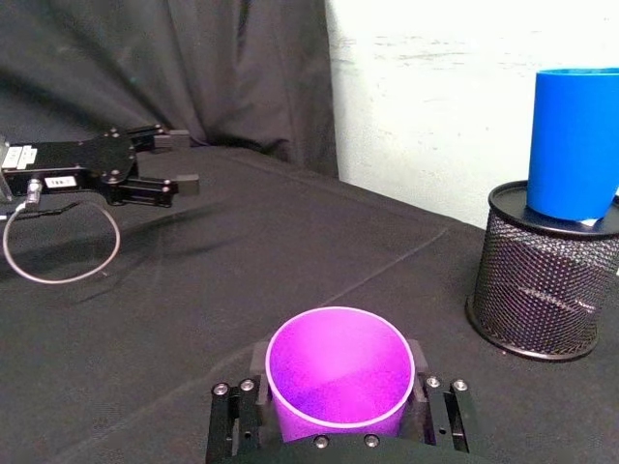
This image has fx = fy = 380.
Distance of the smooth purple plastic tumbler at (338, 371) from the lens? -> approximately 6.8 in
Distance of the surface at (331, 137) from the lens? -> approximately 34.5 in
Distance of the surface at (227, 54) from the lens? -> approximately 28.3 in
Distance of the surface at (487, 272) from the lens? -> approximately 10.4 in
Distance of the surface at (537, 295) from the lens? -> approximately 9.3 in
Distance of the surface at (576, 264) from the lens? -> approximately 8.6 in
